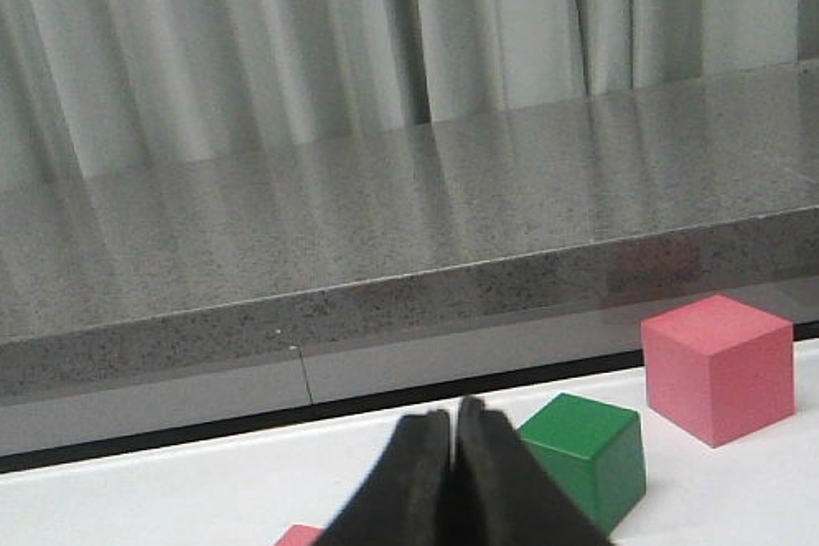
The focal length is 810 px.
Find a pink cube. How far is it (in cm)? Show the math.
Pixel: (719, 355)
Endpoints: (647, 377), (791, 362)
Apparent size = sqrt((791 - 647)**2 + (377 - 362)**2) = 145 px
True size ~ 8.2 cm
Distance from the camera = focal length * true size / apparent size = 810 * 8.2 / 145 = 45.8 cm
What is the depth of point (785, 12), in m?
1.09
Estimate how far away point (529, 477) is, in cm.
9.7
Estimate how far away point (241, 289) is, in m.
0.56
